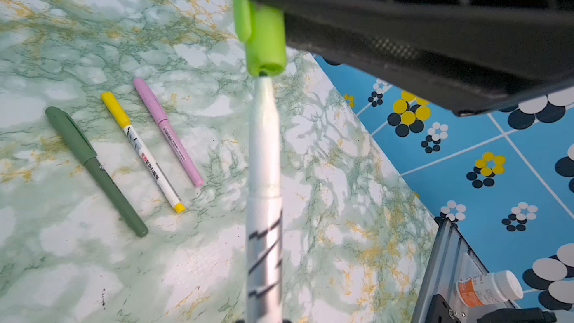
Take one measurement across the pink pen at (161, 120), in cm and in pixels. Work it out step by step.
Actual span ≈ 13.7 cm
Edges: (136, 78), (201, 185)
Span in pixels = √((201 − 136)² + (185 − 78)²) = 125 px
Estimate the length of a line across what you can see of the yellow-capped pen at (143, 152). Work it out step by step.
Actual span ≈ 14.1 cm
Edges: (104, 92), (182, 211)
Span in pixels = √((182 − 104)² + (211 − 92)²) = 142 px
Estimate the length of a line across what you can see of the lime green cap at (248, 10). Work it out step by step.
Actual span ≈ 1.1 cm
Edges: (233, 12), (277, 8)
Span in pixels = √((277 − 233)² + (12 − 8)²) = 44 px
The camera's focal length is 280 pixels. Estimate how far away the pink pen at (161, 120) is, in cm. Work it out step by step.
Distance from the camera = focal length × actual span ÷ span in pixels = 280 × 13.7 ÷ 125 = 30.7 cm
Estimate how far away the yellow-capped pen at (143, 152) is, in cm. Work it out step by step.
Distance from the camera = focal length × actual span ÷ span in pixels = 280 × 14.1 ÷ 142 = 27.8 cm
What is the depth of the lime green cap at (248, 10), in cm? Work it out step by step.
Distance from the camera = focal length × actual span ÷ span in pixels = 280 × 1.1 ÷ 44 = 7.0 cm
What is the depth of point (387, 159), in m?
0.586
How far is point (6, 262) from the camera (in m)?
0.197
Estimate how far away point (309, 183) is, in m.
0.415
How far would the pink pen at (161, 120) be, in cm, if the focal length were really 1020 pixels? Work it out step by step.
Distance from the camera = focal length × actual span ÷ span in pixels = 1020 × 13.7 ÷ 125 = 111.8 cm
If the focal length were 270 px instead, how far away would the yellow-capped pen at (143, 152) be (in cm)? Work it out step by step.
Distance from the camera = focal length × actual span ÷ span in pixels = 270 × 14.1 ÷ 142 = 26.8 cm
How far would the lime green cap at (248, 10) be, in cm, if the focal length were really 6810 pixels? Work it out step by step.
Distance from the camera = focal length × actual span ÷ span in pixels = 6810 × 1.1 ÷ 44 = 170.3 cm
